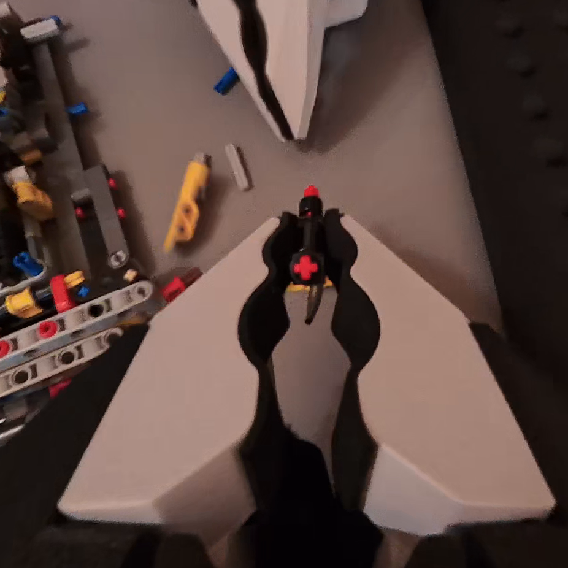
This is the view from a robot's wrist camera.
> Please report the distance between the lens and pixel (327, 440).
16.7 centimeters
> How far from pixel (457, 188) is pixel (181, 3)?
17.5 centimeters
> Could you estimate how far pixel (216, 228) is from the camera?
20.5 centimeters
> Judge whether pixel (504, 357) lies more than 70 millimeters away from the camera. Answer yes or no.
Yes
